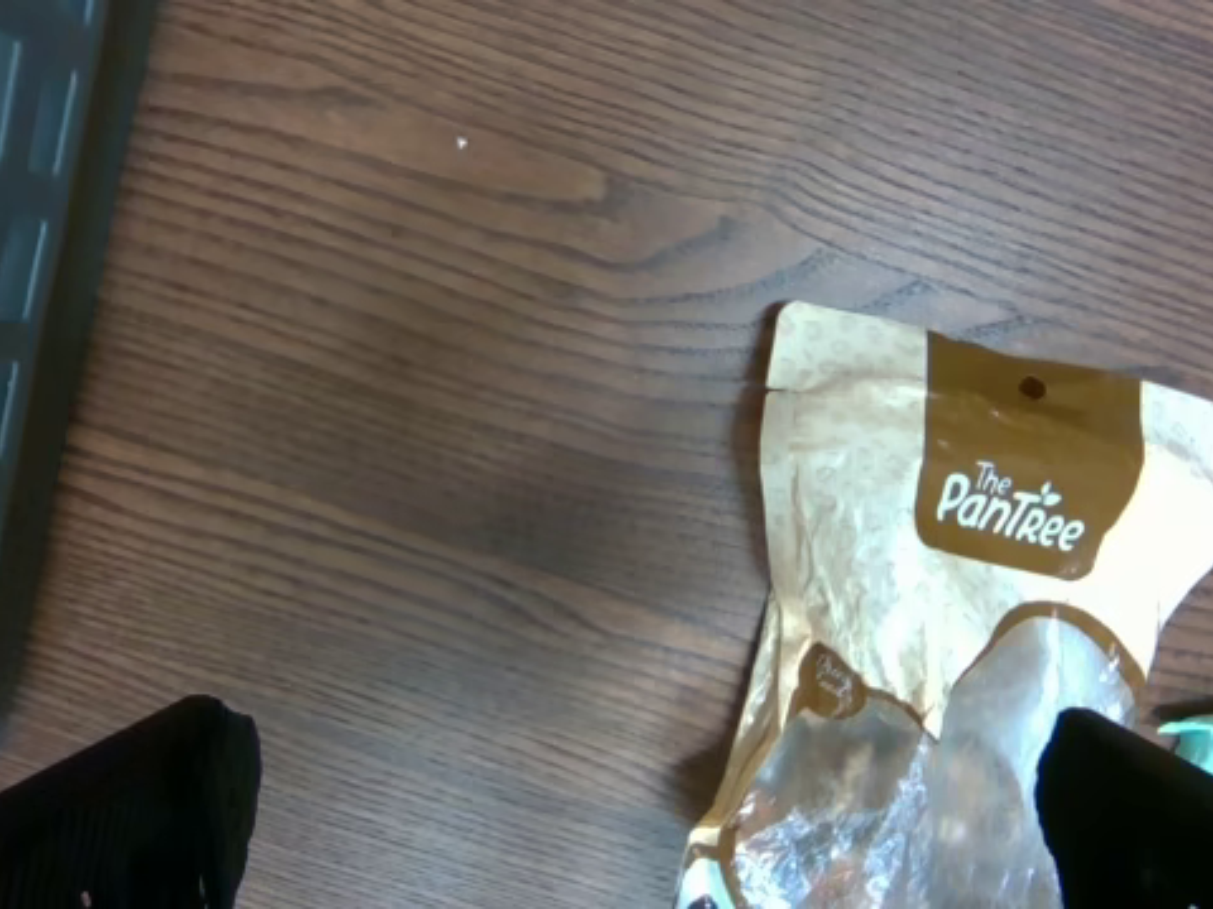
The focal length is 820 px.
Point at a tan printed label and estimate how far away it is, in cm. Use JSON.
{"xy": [1034, 445], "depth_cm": 22.8}
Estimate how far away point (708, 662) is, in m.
0.266
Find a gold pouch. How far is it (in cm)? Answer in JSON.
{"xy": [1007, 491], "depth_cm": 22.8}
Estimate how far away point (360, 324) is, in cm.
25.0
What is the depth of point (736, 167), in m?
0.243
